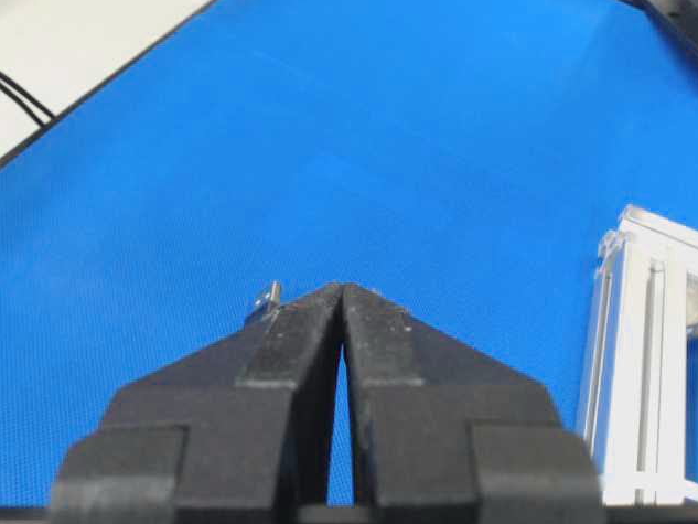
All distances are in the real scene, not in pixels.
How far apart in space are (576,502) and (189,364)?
55 mm

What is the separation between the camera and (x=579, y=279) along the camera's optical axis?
33.2 centimetres

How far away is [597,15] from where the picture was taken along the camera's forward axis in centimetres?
52.0

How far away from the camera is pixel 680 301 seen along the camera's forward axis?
0.299 metres

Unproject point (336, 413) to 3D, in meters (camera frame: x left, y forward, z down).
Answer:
(0.004, 0.260, 0.055)

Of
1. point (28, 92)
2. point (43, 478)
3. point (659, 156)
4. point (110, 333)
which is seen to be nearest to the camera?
point (43, 478)

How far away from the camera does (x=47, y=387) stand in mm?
241

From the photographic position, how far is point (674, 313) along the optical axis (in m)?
0.295

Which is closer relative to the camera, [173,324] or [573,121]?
[173,324]

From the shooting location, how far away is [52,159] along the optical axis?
31.2cm

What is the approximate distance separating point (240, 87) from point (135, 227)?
0.114 meters

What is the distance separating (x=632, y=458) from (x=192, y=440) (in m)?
0.204

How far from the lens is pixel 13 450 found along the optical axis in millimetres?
224

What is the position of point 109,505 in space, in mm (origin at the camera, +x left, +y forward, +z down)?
(26, 77, 26)

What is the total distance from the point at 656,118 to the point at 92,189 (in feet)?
1.097

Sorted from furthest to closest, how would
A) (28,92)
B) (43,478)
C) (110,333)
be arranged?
(28,92) → (110,333) → (43,478)

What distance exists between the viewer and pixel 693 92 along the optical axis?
1.562ft

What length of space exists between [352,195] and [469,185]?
64 millimetres

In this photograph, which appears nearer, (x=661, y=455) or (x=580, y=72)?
(x=661, y=455)

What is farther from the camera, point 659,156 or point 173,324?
point 659,156

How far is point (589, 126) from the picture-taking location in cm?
42.1

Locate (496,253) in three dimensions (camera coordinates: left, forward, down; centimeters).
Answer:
(-6.8, 33.2, -0.4)
